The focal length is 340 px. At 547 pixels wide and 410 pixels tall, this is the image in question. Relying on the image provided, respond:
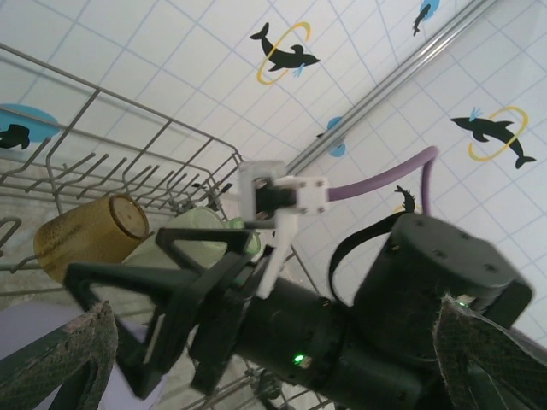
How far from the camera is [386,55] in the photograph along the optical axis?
0.76 meters

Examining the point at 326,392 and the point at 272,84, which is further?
the point at 272,84

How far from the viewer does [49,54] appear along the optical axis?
39.4 cm

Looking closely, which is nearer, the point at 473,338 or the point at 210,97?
the point at 473,338

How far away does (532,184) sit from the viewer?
0.70 meters

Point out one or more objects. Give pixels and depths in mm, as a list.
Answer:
- green cup (193,219): 371 mm
- amber cup (90,235): 291 mm

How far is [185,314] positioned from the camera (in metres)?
0.15

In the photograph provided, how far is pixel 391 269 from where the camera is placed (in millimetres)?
164

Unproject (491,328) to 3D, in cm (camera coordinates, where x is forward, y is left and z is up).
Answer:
(7.5, -4.9, -2.7)

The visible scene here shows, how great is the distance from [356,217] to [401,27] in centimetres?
44.5

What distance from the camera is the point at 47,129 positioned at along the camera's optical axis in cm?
47.4

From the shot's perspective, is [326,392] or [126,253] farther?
[126,253]

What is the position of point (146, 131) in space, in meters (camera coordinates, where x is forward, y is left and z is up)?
(0.576, 0.217, 0.129)

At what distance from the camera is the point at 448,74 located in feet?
2.60

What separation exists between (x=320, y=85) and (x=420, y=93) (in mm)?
280

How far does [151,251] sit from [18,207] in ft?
0.57

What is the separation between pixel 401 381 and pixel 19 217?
43.0 centimetres

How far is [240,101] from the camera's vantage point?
636 millimetres
